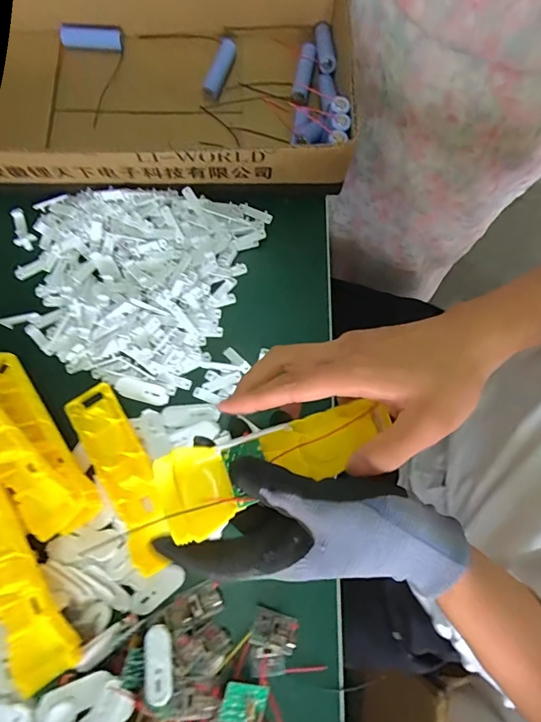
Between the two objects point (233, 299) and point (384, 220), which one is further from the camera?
point (384, 220)

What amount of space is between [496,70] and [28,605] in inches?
22.50

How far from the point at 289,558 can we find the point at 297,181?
0.34m

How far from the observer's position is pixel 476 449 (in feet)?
1.38

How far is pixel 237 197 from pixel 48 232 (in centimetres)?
18.8

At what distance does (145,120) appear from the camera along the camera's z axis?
0.47 m

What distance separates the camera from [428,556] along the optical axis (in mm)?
244

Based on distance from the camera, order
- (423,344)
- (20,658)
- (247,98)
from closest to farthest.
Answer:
(423,344) < (20,658) < (247,98)

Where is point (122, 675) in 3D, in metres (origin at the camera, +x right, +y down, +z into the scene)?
(-0.109, 0.231, 0.325)

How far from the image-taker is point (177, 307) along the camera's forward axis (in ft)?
1.37

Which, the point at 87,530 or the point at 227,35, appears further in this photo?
the point at 227,35

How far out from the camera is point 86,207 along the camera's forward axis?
0.43m

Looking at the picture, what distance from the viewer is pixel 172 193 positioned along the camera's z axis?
43.9cm

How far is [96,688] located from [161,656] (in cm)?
5.0

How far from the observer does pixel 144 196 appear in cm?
42.9

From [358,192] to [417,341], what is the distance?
0.41 meters

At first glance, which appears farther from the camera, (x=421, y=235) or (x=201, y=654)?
(x=421, y=235)

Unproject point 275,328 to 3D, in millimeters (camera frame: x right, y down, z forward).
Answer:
(5, -32, 440)

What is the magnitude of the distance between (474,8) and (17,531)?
532 millimetres

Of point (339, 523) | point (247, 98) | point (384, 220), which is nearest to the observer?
point (339, 523)

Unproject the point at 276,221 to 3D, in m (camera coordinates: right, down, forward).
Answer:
(0.006, -0.143, 0.457)

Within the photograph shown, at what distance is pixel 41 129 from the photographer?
47.5 cm

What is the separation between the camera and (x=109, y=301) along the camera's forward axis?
0.41 m
